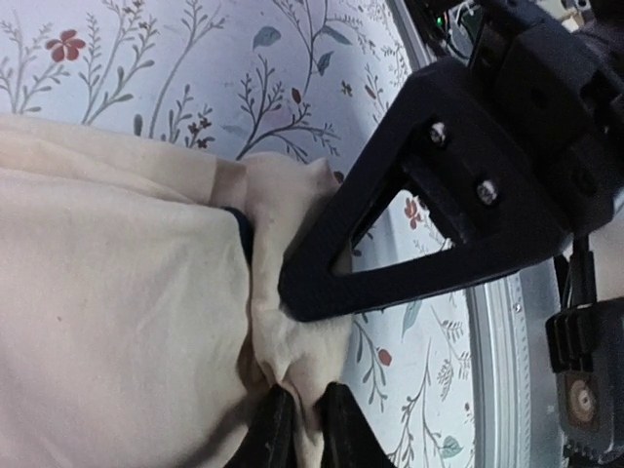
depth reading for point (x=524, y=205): 7.0 centimetres
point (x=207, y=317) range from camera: 8.3 centimetres
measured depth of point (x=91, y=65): 8.2 centimetres
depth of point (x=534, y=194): 6.9 centimetres
